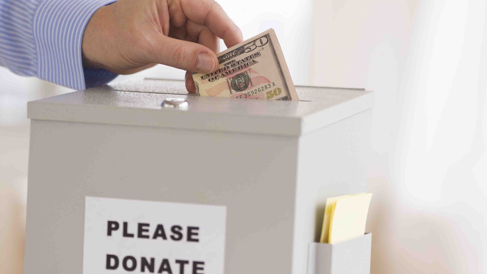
Which is closest to the camera between the fifty dollar bill and the box lid?
box lid

Calculate the distance from the yellow paper seen at [348, 218] to the box lid seen at [202, 110]. (in centimetres)
15.3

Check the length of the box lid. (in centimetres)
26.1

